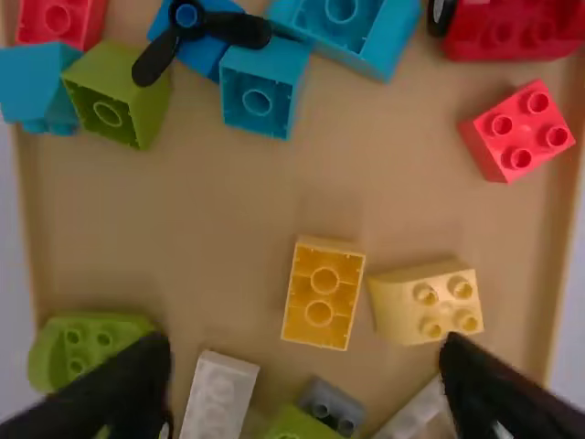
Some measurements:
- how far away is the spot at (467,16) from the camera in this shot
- Looks like 13.9 cm.
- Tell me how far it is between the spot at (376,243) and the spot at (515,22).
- Close to 11.0 cm.
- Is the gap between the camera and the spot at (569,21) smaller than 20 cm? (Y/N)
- Y
